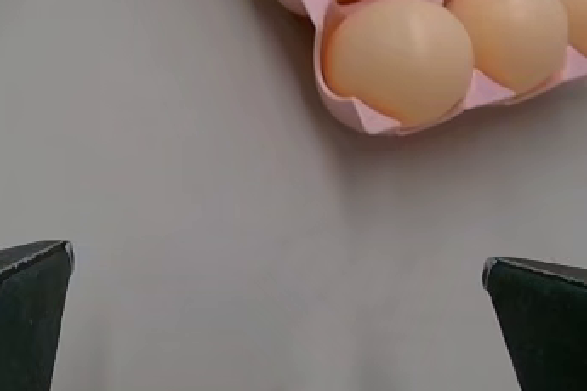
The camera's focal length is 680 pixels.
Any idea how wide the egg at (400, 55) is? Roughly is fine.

4 cm.

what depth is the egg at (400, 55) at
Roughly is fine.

19 cm.

